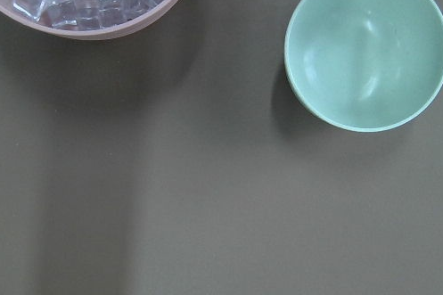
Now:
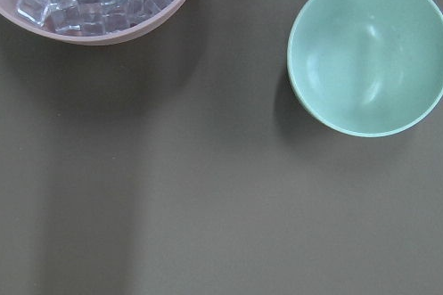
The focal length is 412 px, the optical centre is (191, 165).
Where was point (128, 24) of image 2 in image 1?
[125, 19]
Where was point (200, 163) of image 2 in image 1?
[198, 159]
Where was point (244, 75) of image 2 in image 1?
[241, 70]
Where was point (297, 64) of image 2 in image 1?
[294, 60]
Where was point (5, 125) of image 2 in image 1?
[2, 121]
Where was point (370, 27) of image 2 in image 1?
[367, 22]
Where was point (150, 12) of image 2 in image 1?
[146, 6]
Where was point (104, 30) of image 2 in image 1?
[101, 25]
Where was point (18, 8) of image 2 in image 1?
[14, 3]
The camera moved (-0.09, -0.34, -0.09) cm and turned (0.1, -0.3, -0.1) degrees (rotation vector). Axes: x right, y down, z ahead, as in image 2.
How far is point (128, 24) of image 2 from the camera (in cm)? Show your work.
Same point in image 1: (125, 19)
Lens distortion: small
Corrected for the turn = (125, 19) rotated by (-0.1, 0.3, 0.1) degrees = (128, 20)
Shift in y = 20 - 24 = -4 px, too small to triangulate
Depth ≈ 34.5 cm
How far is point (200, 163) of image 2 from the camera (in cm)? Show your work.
Same point in image 1: (198, 159)
Lens distortion: small
Corrected for the turn = (198, 159) rotated by (-0.1, 0.3, 0.1) degrees = (200, 160)
Shift in y = 160 - 163 = -3 px, too small to triangulate
Depth ≈ 39.8 cm
